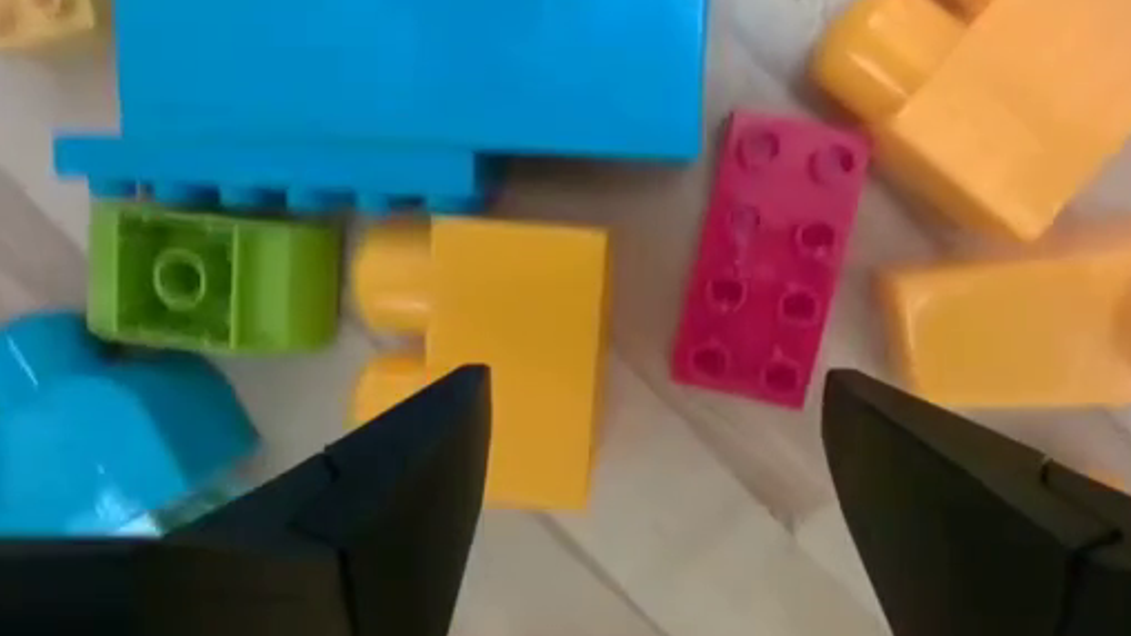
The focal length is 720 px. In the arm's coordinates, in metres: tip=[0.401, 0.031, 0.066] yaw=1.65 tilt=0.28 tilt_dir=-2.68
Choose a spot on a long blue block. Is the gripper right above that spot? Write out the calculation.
Long blue block: at (414, 34)
Spot straight below the gripper: (667, 316)
Error right in the image ≈ -0.053 m
Error up in the image ≈ 0.063 m
Image right, in the arm's axes = (cos(yaw), sin(yaw)) = (cos(1.65), sin(1.65)) = (-0.079, 0.997)
Image up, in the arm's axes = (-sin(yaw), cos(yaw)) = (-0.997, -0.079)
Move = error right × image right + error up × image up = -0.053 × (-0.079, 0.997) + 0.063 × (-0.997, -0.079) = (-0.059, -0.058) m
Target = tip + move = (0.401, 0.031) + (-0.059, -0.058) = (0.342, -0.027) m
Distance to move = √((-0.059)² + (-0.058)²) = 0.083 m
Lined up (within 0.02 m)? 0.083 ≥ 0.02, so no
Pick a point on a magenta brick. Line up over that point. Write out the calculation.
Magenta brick: at (769, 259)
Spot straight below the gripper: (667, 316)
Error right in the image ≈ 0.022 m
Error up in the image ≈ 0.016 m
Image right, in the arm's axes = (cos(yaw), sin(yaw)) = (cos(1.65), sin(1.65)) = (-0.079, 0.997)
Image up, in the arm's axes = (-sin(yaw), cos(yaw)) = (-0.997, -0.079)
Move = error right × image right + error up × image up = 0.022 × (-0.079, 0.997) + 0.016 × (-0.997, -0.079) = (-0.018, 0.021) m
Target = tip + move = (0.401, 0.031) + (-0.018, 0.021) = (0.383, 0.052) m
Distance to move = √((-0.018)² + 0.021²) = 0.028 m
Already lined up (within 0.02 m)? 0.028 ≥ 0.02, so no
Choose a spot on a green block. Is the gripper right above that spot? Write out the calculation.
Green block: at (192, 281)
Spot straight below the gripper: (667, 316)
Error right in the image ≈ -0.117 m
Error up in the image ≈ 0.009 m
Image right, in the arm's axes = (cos(yaw), sin(yaw)) = (cos(1.65), sin(1.65)) = (-0.079, 0.997)
Image up, in the arm's axes = (-sin(yaw), cos(yaw)) = (-0.997, -0.079)
Move = error right × image right + error up × image up = -0.117 × (-0.079, 0.997) + 0.009 × (-0.997, -0.079) = (0.000, -0.117) m
Target = tip + move = (0.401, 0.031) + (0.000, -0.117) = (0.401, -0.086) m
Distance to move = √(0.000² + (-0.117)²) = 0.117 m
Lined up (within 0.02 m)? 0.117 ≥ 0.02, so no
